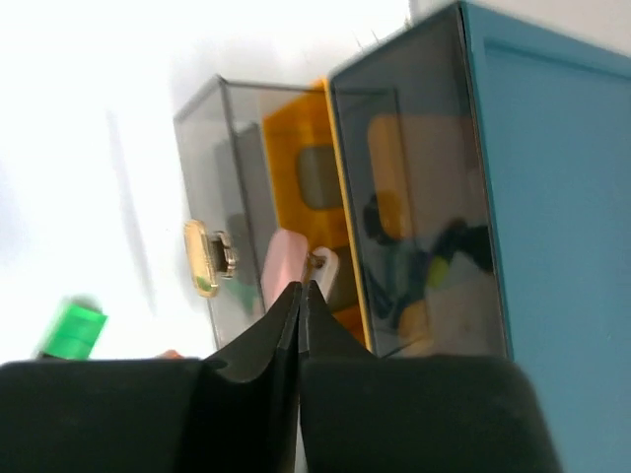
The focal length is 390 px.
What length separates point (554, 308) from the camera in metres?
0.174

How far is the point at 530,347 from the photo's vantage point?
0.520 feet

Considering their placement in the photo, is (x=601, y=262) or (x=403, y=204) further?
(x=601, y=262)

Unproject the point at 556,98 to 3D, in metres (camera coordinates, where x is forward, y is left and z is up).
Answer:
(0.187, -0.116, 0.069)

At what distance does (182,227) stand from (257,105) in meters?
0.127

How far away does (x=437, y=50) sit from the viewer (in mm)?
149

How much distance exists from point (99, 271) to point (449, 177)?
0.238 m

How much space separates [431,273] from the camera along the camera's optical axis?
6.70 inches

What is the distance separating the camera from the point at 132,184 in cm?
28.4

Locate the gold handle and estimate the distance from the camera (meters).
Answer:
(201, 258), 0.191 meters

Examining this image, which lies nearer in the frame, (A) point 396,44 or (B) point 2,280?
(A) point 396,44

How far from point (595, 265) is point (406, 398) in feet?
0.734

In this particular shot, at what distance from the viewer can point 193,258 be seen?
0.639 feet

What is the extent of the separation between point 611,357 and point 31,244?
353 mm

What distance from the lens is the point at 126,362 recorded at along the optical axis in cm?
3.4

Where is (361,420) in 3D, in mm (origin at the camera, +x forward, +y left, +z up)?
(30, -3, -14)

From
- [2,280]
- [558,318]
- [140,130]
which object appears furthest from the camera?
[140,130]

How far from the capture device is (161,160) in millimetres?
298
